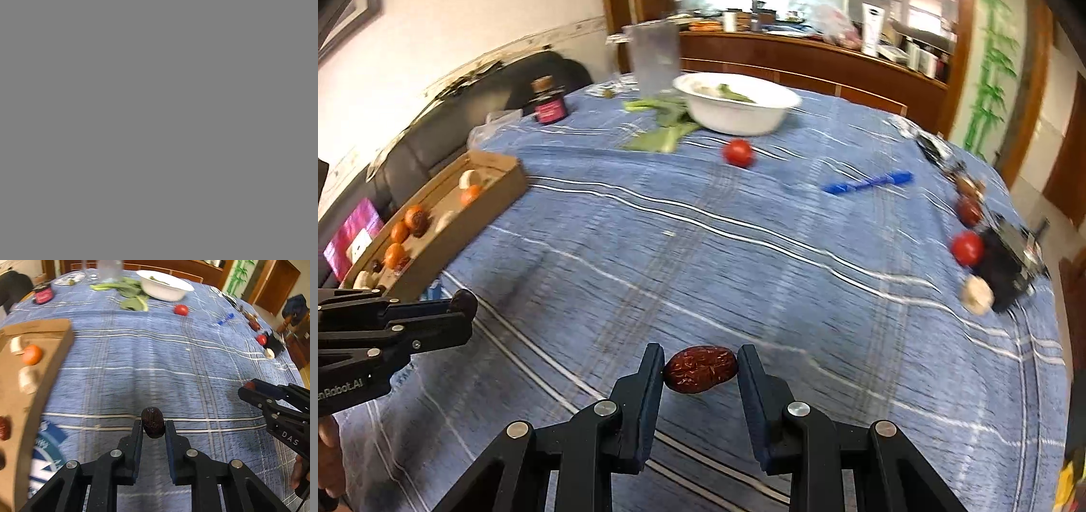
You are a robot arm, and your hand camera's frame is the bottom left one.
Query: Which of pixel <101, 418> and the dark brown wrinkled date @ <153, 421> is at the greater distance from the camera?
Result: Pixel <101, 418>
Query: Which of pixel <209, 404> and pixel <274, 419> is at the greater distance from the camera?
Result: Pixel <209, 404>
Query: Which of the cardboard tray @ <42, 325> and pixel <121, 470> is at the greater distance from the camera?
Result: The cardboard tray @ <42, 325>
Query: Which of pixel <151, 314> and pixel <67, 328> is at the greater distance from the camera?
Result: Pixel <151, 314>
